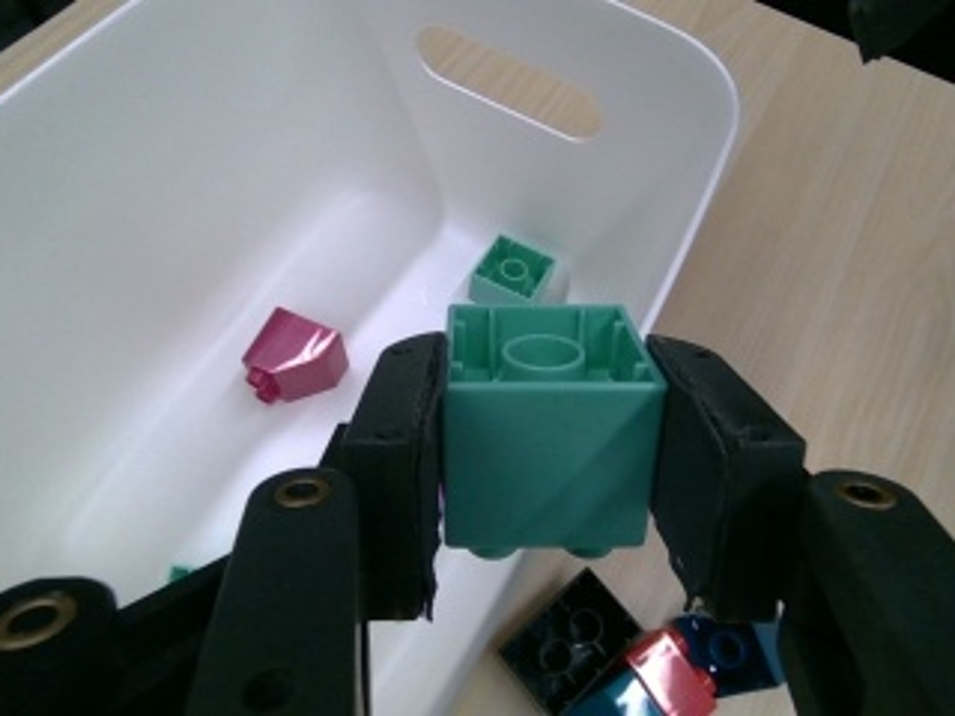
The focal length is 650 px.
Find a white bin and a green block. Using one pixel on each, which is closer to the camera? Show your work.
White bin: pixel (234, 165), depth ≈ 27.0 cm
Green block: pixel (532, 401), depth ≈ 8.5 cm
Compare the depths: 8.5 < 27.0
Closer to the camera: green block
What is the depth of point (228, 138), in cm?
26.1
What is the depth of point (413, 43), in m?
0.268
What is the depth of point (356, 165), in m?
0.333
